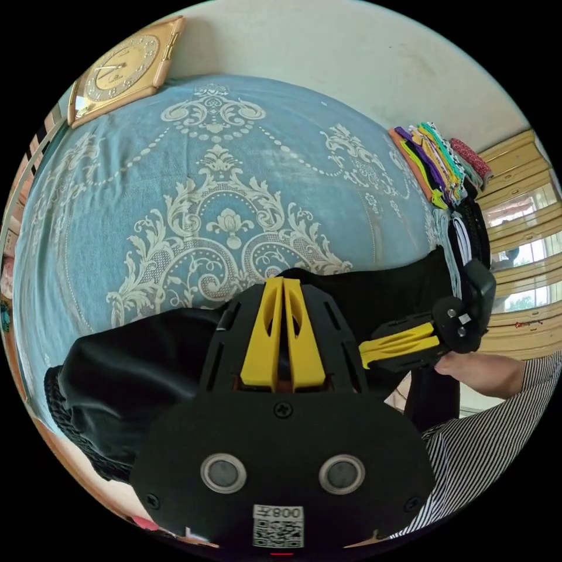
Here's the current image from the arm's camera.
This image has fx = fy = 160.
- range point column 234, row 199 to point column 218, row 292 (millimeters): 151
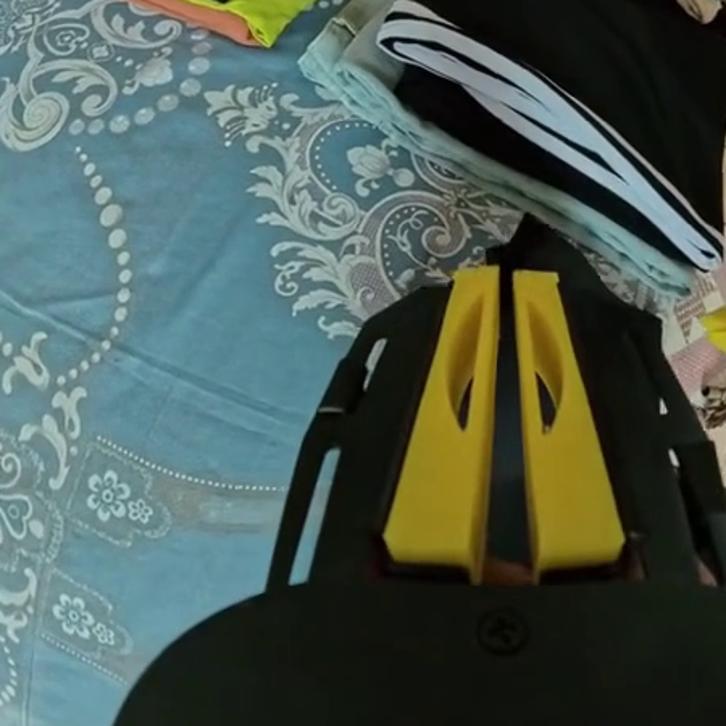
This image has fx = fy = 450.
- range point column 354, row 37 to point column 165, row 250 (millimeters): 262
